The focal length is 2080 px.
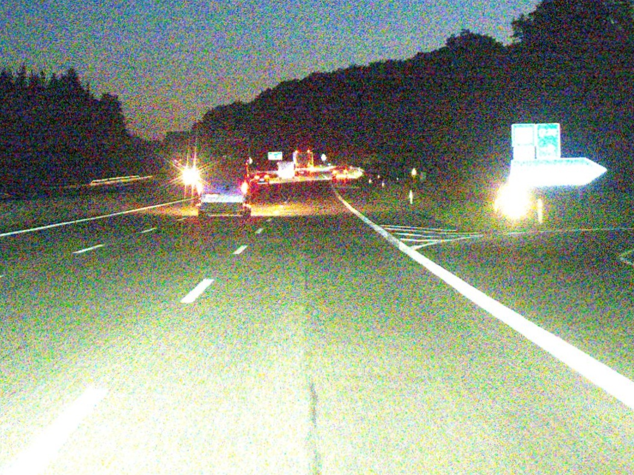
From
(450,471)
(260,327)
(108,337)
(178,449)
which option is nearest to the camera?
(450,471)

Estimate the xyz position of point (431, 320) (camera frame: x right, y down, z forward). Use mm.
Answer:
(1291, 933, 23484)

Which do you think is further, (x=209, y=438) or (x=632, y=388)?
(x=632, y=388)

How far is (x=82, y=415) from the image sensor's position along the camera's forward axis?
13.6 meters

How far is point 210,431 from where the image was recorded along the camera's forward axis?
12.8 metres

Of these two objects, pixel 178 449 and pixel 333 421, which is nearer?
pixel 178 449

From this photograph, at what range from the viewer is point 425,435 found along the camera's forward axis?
1269 centimetres

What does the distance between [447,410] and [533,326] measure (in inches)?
346

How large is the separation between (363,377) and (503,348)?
136 inches

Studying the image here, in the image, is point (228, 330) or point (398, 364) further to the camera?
point (228, 330)

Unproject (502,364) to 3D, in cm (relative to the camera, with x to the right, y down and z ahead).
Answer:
(158, 108, 1778)

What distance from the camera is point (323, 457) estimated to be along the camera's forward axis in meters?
11.7

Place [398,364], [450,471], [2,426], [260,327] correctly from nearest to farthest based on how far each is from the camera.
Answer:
[450,471]
[2,426]
[398,364]
[260,327]

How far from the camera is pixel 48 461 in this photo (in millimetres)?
11430

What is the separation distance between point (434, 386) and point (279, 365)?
2072 mm

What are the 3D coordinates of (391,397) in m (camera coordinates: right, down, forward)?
(0.53, 1.14, 14.95)

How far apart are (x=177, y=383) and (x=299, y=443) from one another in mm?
3688

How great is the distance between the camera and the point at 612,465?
11.5 metres

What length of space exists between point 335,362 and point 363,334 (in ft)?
10.2

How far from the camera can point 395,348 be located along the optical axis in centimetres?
1926

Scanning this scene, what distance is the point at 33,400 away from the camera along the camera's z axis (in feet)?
47.9

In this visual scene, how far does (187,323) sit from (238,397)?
7914 mm

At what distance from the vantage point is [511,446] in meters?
12.2
